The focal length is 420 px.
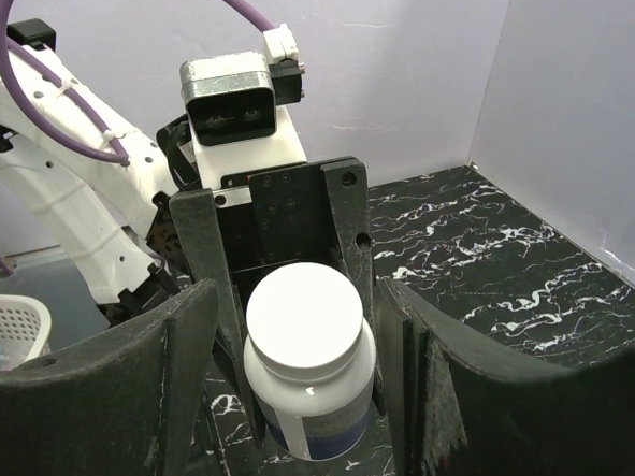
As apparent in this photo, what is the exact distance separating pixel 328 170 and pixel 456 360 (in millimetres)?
155

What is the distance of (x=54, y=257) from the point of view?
735 millimetres

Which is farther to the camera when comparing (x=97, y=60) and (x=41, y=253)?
(x=41, y=253)

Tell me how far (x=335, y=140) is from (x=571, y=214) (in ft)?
1.596

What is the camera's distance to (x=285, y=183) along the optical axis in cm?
22.6

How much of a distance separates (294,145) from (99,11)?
20.22 inches

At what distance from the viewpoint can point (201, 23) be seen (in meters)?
0.633

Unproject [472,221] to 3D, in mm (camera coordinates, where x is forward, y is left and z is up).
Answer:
(837, -307, 32)

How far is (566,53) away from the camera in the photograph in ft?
2.475

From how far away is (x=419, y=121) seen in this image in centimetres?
91.8

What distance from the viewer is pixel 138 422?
79 mm

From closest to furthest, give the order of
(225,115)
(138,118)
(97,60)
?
(225,115) < (97,60) < (138,118)

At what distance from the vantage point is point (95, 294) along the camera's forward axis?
47.4 centimetres

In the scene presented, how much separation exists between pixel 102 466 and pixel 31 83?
0.361 meters

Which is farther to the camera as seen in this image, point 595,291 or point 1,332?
point 595,291

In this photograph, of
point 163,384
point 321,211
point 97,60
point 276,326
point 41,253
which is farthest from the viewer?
point 41,253

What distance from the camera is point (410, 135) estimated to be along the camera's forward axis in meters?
0.931

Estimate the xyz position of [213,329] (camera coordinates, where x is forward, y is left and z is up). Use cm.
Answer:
(13.9, 3.4, -3.0)

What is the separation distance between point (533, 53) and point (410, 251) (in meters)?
0.462

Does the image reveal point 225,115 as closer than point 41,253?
Yes

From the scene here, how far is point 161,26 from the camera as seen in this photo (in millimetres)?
615

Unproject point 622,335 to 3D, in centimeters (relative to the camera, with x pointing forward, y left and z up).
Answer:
(62.4, -45.7, -14.6)

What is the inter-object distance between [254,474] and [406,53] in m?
0.743
